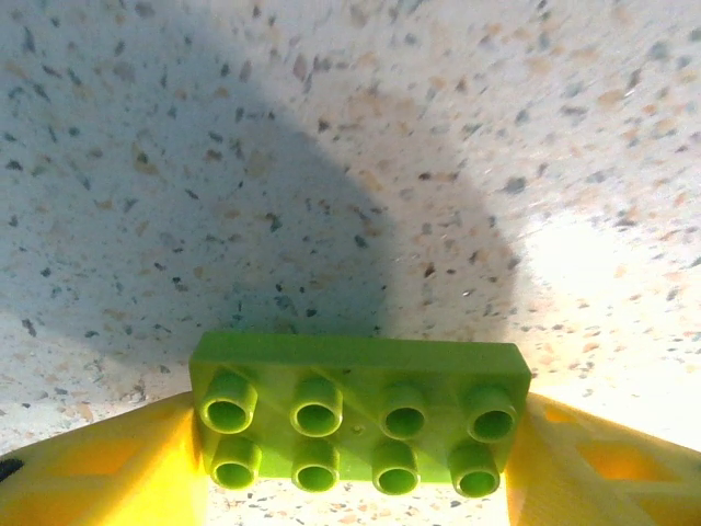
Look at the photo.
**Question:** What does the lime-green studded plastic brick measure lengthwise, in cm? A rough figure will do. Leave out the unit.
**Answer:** 6

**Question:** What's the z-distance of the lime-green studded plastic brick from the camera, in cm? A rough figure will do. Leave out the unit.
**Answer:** 8

